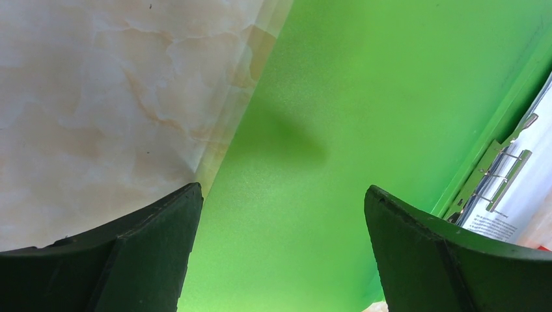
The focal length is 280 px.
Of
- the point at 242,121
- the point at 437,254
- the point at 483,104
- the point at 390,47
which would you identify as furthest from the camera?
the point at 483,104

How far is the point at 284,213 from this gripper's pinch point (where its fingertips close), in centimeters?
4.7

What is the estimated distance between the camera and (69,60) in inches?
4.22

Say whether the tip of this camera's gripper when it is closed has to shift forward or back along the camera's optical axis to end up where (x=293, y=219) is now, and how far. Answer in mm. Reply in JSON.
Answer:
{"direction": "forward", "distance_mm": 49}

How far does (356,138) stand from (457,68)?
9.9cm

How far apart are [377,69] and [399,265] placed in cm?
12.0

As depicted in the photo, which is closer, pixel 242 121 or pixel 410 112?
pixel 242 121

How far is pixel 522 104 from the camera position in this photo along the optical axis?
0.275 m

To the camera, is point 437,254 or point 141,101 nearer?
point 437,254

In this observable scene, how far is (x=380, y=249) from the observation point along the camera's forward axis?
12.5 cm

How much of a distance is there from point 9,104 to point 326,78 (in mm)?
143

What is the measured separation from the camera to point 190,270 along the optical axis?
0.177 m

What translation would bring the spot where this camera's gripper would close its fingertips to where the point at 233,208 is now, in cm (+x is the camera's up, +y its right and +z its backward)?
(-1.3, -2.9, -2.2)

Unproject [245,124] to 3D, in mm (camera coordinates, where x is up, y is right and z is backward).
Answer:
(17, -19, -151)

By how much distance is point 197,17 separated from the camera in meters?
0.120

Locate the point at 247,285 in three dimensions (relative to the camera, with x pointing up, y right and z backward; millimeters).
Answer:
(-95, -24, -206)

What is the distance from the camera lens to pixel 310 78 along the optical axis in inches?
6.20

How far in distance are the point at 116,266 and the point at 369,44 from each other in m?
0.164

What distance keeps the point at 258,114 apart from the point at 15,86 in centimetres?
9.9

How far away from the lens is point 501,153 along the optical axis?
0.274 m

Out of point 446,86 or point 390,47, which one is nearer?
point 390,47

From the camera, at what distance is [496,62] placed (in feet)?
0.743

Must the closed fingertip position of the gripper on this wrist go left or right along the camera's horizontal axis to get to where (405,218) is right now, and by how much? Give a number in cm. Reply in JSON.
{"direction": "right", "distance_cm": 4.4}

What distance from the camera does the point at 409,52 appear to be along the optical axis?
0.595 ft

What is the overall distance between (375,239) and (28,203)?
0.155 meters

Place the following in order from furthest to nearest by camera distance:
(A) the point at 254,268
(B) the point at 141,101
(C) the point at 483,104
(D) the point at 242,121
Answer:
(C) the point at 483,104, (A) the point at 254,268, (D) the point at 242,121, (B) the point at 141,101

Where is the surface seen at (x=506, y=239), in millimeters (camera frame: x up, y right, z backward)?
(-129, 348, -429)
